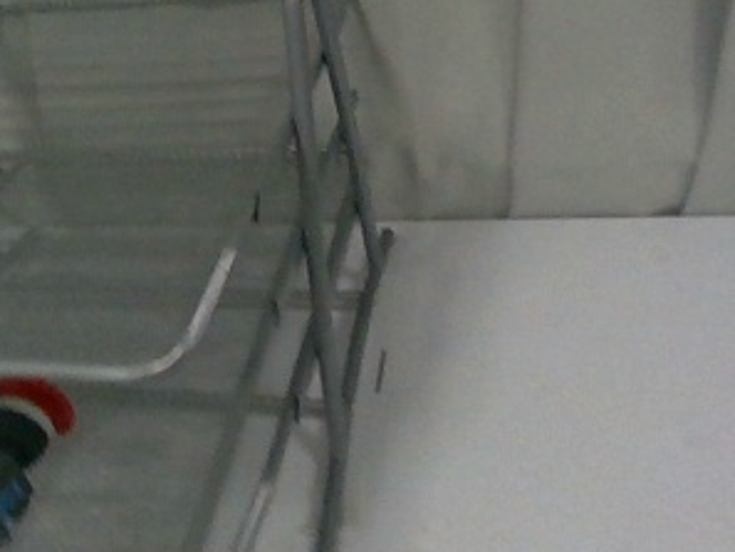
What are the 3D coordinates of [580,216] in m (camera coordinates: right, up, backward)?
(0.141, 0.041, -0.680)

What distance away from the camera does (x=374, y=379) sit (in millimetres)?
575

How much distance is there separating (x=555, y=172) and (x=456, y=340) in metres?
0.139

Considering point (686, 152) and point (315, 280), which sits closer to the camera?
point (315, 280)

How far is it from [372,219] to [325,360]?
14.3 centimetres

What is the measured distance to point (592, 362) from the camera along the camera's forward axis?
57.7cm

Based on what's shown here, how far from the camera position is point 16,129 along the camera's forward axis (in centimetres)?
66.0

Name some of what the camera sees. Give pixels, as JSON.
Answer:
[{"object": "rack", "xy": [65, 184]}]

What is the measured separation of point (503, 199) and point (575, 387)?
15.9 centimetres

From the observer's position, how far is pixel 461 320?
61.1 cm

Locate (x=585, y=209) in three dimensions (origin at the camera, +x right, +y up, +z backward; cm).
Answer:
(14.3, 4.5, -67.3)

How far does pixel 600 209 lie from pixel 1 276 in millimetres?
415

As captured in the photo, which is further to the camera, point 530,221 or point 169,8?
point 530,221

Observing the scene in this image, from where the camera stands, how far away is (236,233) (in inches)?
14.81

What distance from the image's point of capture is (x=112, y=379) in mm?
357

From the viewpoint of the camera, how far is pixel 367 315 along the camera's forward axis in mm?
602

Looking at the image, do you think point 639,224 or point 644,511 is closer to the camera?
point 644,511

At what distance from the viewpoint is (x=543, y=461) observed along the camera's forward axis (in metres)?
0.521
